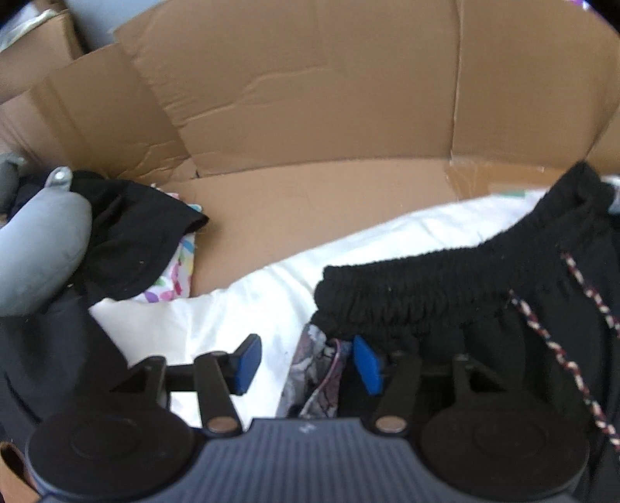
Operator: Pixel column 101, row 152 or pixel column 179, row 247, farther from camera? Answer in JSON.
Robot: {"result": "pixel column 101, row 152"}
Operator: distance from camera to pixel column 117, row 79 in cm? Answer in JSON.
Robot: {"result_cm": 22}
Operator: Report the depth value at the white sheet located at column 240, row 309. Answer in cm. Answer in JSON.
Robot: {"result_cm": 22}
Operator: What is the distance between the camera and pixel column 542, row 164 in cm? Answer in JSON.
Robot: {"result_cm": 25}
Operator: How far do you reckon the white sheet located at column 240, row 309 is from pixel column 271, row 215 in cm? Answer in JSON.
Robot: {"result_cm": 13}
